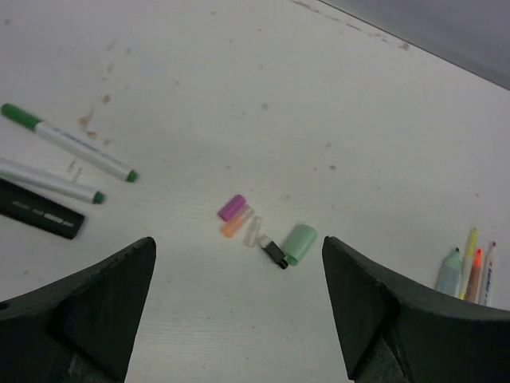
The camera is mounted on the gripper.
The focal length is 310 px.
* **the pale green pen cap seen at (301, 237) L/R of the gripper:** right
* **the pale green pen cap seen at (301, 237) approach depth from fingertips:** 10.8 cm
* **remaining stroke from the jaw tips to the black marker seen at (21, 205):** 8.3 cm
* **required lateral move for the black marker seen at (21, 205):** left
